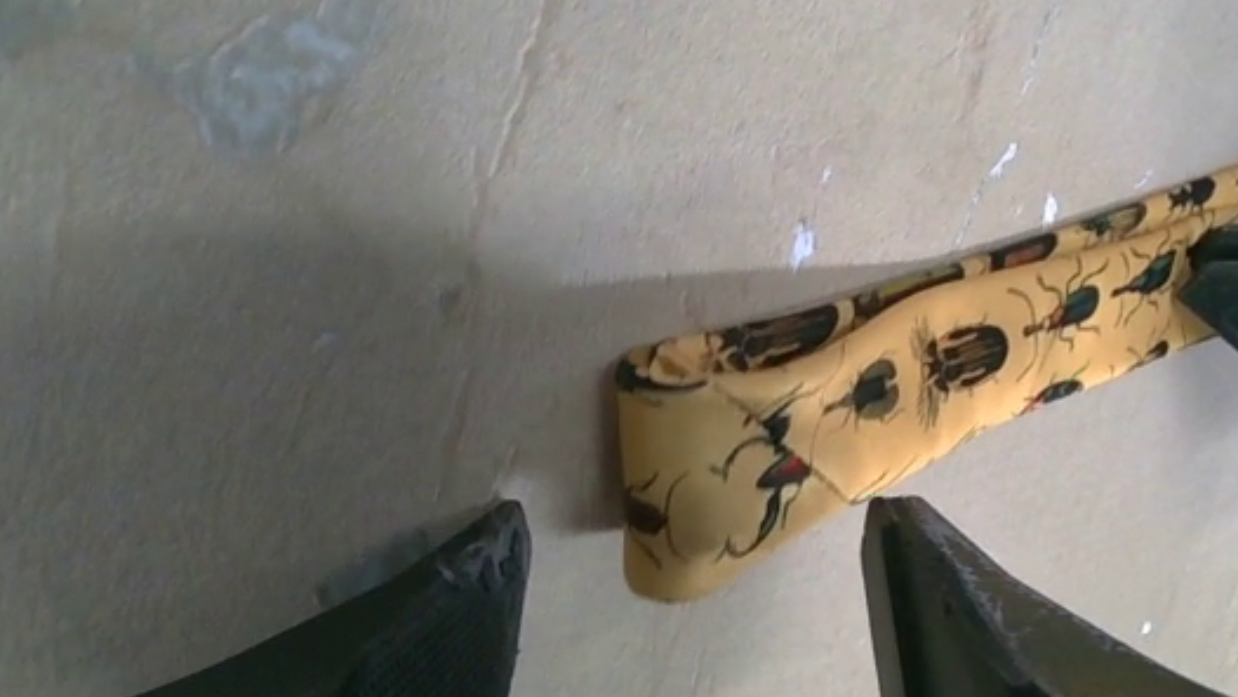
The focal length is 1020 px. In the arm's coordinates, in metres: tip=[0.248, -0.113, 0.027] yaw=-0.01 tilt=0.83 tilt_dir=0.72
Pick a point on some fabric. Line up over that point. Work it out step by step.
Fabric: pixel (784, 410)
Going straight down, the gripper lands at: (676, 498)
Error right in the image ~ 0.020 m
Error up in the image ~ 0.010 m
Image right, in the arm's axes = (cos(yaw), sin(yaw)) = (cos(-0.01), sin(-0.01)) = (1.000, -0.010)
Image up, in the arm's axes = (-sin(yaw), cos(yaw)) = (0.010, 1.000)
Move = error right * image right + error up * image up = 0.020 * (1.000, -0.010) + 0.010 * (0.010, 1.000) = (0.020, 0.010) m
Target = tip + move = (0.248, -0.113) + (0.020, 0.010) = (0.268, -0.103) m
Distance to move = sqrt(0.020**2 + 0.010**2) = 0.022 m
Lined up before moving (within 0.02 m)? 0.022 >= 0.02, so no
